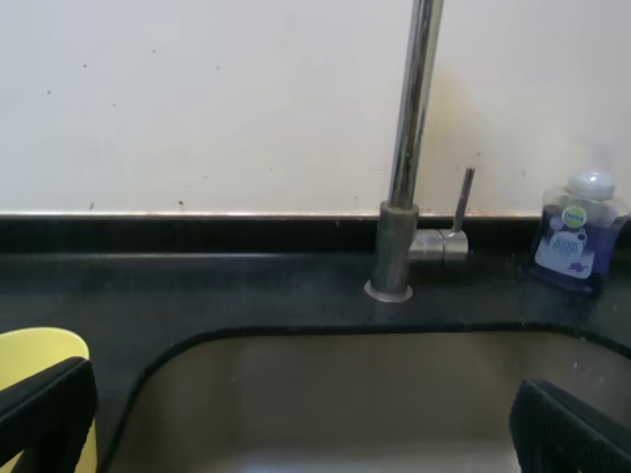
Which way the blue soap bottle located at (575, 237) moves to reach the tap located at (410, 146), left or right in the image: left.
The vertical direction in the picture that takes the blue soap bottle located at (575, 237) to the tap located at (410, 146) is up.
